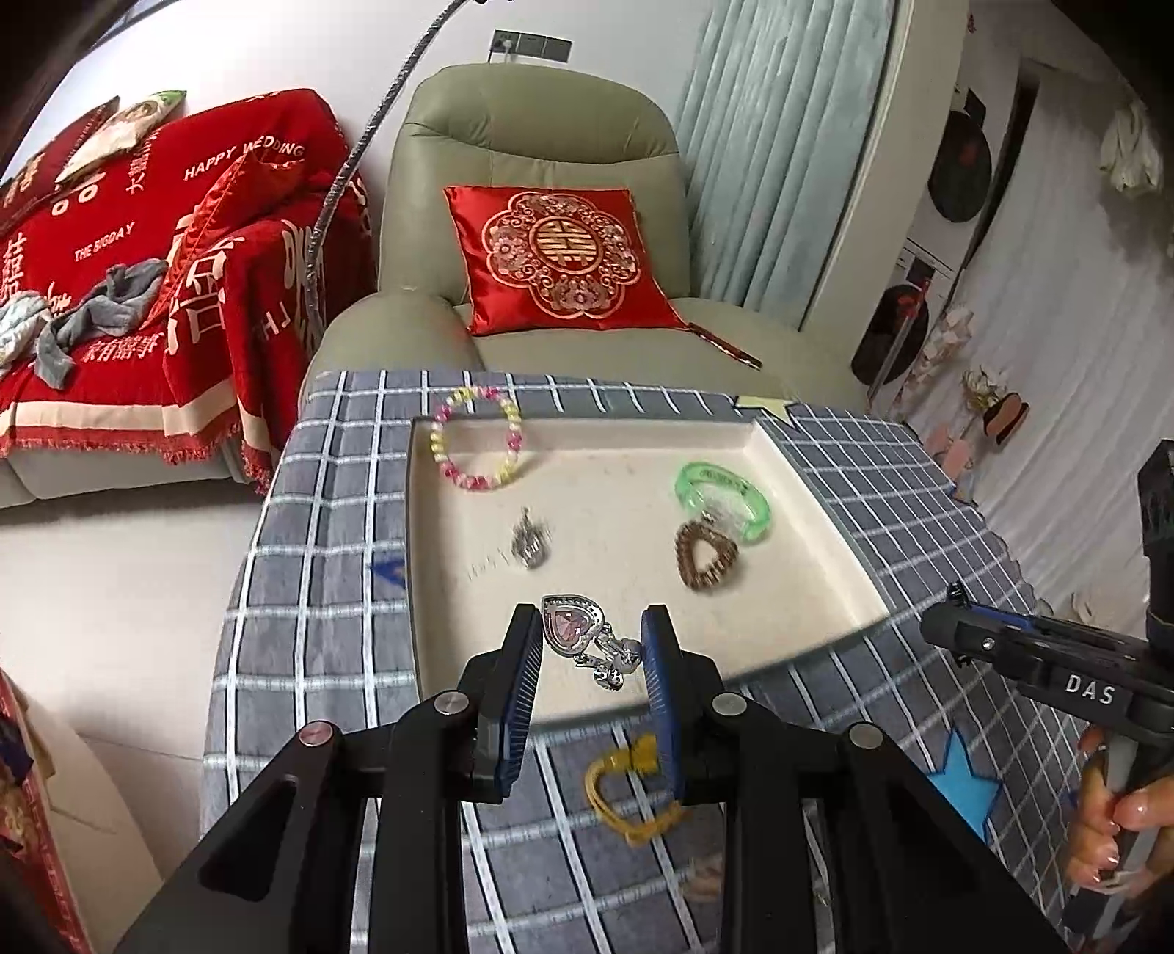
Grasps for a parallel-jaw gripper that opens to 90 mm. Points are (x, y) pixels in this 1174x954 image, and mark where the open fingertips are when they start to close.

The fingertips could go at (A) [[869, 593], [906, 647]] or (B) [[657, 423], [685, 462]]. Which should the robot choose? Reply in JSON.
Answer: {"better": "B", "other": "finger_hits_object"}

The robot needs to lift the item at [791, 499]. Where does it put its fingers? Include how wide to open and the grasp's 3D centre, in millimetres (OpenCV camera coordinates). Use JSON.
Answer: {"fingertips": [[806, 625], [839, 680]], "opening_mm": 44, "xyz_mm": [146, 95, 249]}

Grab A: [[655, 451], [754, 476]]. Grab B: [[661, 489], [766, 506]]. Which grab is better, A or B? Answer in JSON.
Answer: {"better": "B", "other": "slips"}

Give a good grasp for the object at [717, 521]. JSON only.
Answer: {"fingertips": [[662, 507], [774, 536]]}

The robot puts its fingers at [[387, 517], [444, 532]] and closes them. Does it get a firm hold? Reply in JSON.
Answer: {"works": true}

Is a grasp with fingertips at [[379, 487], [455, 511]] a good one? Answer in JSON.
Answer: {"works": true}

